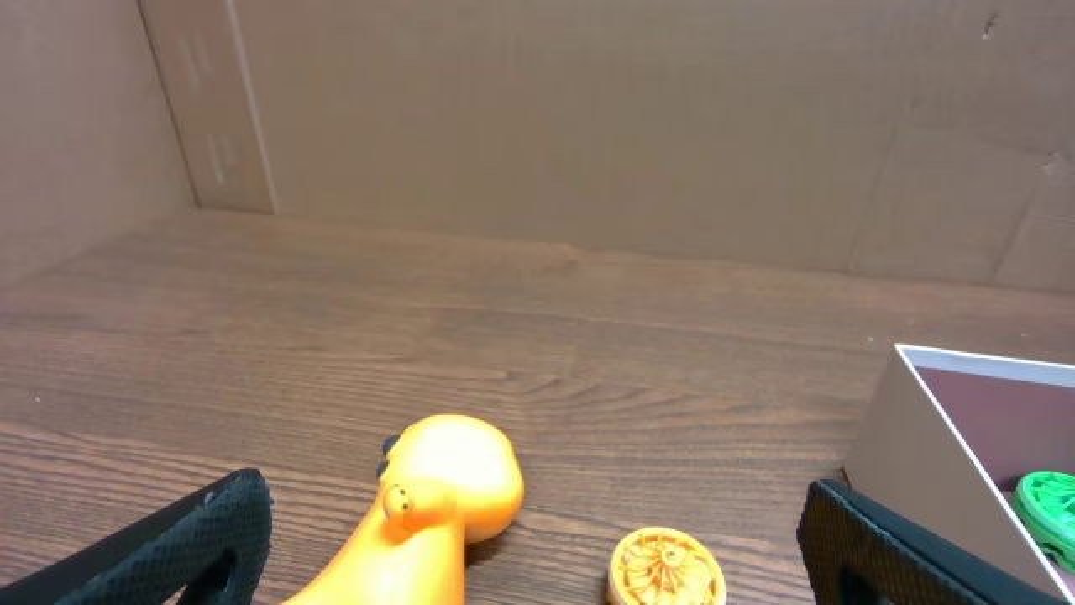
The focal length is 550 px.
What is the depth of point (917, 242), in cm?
55.8
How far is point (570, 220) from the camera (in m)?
0.608
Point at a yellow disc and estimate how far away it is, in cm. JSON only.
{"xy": [662, 565], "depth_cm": 25.0}
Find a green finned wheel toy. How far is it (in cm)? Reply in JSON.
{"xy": [1043, 503], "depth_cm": 28.9}
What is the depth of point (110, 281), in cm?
51.1
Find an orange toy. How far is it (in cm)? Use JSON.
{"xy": [449, 493], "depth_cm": 23.3}
